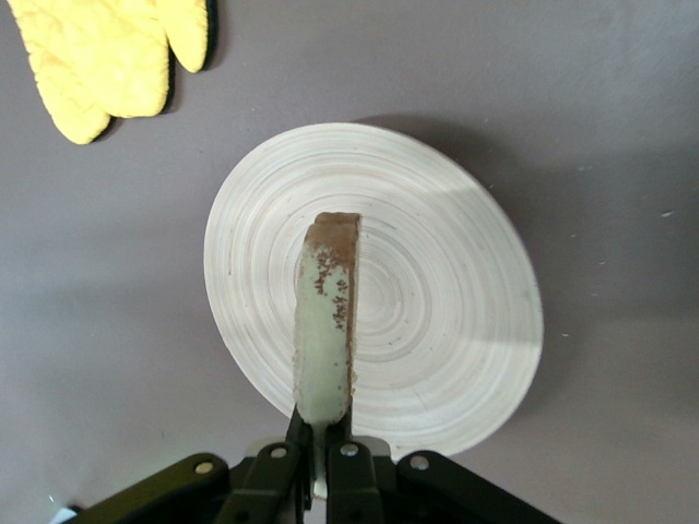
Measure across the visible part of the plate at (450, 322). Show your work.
True span ≈ 29.0 cm
Edges: (209, 220), (539, 352)
Span in pixels = √((539 − 209)² + (352 − 220)²) = 355 px
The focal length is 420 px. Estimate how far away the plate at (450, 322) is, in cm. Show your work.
Distance = focal length × true span ÷ span in pixels = 420 × 29.0 ÷ 355 = 34.3 cm
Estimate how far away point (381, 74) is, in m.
0.314
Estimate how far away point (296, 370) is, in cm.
13.3
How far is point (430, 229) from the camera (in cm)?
31.6
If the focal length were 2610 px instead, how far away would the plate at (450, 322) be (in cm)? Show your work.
Distance = focal length × true span ÷ span in pixels = 2610 × 29.0 ÷ 355 = 213.2 cm
